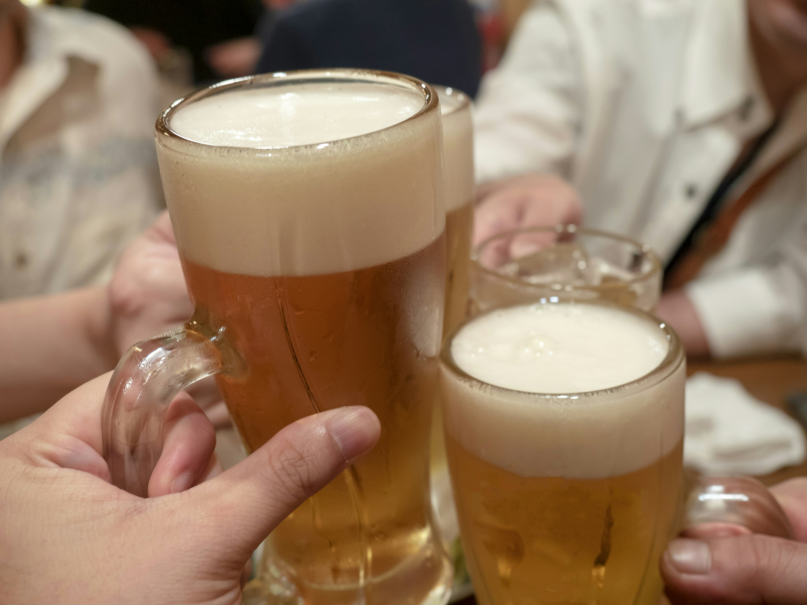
closest to cam between the glass rim near [299, 77] and the mug handle near [152, 398]?
the mug handle

closest to cam between the point at [508, 484] and the point at [16, 330]?
the point at [508, 484]

what depth is the point at [367, 211] at
roughly 0.290 meters

